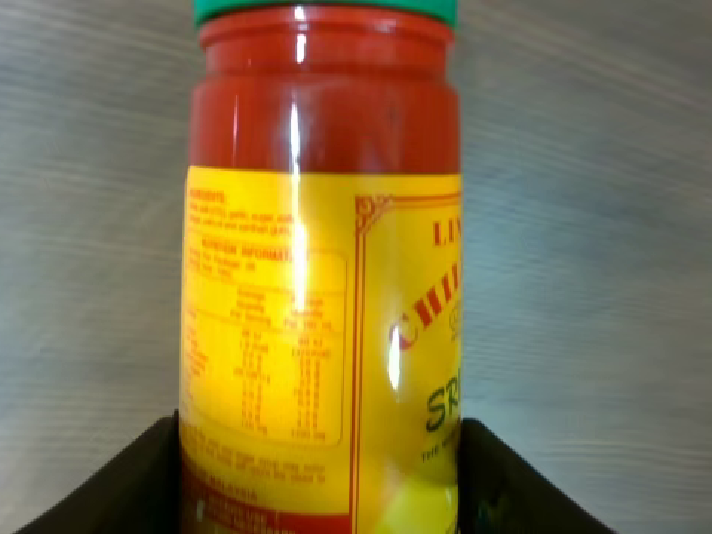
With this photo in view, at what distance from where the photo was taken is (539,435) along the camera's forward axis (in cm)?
16.2

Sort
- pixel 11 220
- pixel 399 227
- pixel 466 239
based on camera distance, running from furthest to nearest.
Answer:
pixel 466 239 > pixel 11 220 > pixel 399 227

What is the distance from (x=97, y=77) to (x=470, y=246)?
3.73 inches

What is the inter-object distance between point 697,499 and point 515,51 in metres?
0.197

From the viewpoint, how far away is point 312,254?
68mm

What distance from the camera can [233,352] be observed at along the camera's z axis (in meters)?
0.071

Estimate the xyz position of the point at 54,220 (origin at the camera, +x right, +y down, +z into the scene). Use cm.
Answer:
(-6.3, -1.0, 9.5)

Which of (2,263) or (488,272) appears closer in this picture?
(2,263)

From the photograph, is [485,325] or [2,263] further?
[485,325]

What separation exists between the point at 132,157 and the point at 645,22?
0.126 meters

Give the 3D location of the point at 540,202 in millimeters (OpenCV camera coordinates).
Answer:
(49, -17, 131)

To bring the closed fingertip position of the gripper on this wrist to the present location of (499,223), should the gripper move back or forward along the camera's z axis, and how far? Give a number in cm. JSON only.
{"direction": "forward", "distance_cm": 3.4}

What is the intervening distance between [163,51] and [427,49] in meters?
0.053

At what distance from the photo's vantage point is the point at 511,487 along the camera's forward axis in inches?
2.76

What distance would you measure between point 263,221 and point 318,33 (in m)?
0.027

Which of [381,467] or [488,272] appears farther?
[488,272]

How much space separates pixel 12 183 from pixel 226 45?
0.056 meters

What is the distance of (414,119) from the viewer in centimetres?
7.0

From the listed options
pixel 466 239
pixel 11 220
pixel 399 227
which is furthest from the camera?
pixel 466 239

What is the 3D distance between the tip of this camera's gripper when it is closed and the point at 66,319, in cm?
6.2

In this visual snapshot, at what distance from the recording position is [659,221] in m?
0.146

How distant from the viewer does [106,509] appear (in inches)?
2.33

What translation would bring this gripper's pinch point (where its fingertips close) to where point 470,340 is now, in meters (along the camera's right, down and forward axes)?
(0.040, -0.014, 0.045)

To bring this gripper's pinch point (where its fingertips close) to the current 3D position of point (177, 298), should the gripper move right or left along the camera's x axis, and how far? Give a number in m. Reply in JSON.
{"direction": "left", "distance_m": 0.034}

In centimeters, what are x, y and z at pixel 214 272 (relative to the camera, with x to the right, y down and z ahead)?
(-2.2, 0.1, 7.2)

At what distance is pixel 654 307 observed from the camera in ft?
0.518

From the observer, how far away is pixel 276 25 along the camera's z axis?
0.219 ft
